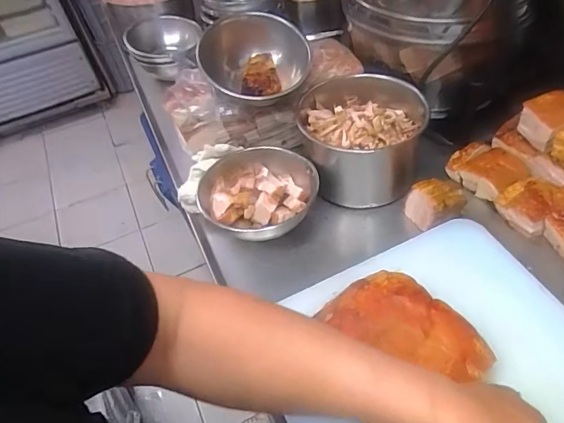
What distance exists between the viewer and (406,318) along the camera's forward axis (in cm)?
46.1

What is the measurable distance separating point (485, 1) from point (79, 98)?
7.761ft

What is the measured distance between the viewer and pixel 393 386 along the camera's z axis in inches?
13.27

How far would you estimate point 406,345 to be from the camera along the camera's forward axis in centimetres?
43.8

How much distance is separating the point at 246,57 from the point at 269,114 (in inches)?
4.11

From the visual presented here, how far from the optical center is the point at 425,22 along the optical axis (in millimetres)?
647

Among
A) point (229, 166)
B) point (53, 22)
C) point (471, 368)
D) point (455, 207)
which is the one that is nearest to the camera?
point (471, 368)

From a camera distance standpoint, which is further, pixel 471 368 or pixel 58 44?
pixel 58 44

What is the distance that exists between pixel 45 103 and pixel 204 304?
2.511 m

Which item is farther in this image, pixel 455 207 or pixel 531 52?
pixel 531 52

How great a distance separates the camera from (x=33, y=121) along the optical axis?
2.505 meters

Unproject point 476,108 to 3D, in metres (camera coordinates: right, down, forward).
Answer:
(0.332, -0.175, 0.745)

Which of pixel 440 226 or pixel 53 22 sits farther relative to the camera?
pixel 53 22

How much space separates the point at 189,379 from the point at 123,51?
92.6cm

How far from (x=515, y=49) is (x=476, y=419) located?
61.6cm

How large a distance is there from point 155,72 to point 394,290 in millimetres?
738

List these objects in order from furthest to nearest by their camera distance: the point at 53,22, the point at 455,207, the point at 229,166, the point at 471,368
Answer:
the point at 53,22 > the point at 229,166 > the point at 455,207 > the point at 471,368

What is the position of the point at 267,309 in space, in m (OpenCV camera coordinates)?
(-0.010, 0.074, 0.347)

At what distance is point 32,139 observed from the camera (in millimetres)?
2459

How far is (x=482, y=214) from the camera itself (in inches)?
27.00

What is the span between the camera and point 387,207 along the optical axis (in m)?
0.689

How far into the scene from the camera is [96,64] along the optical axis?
245.3cm

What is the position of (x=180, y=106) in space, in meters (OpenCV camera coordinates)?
(-0.147, -0.155, 0.696)
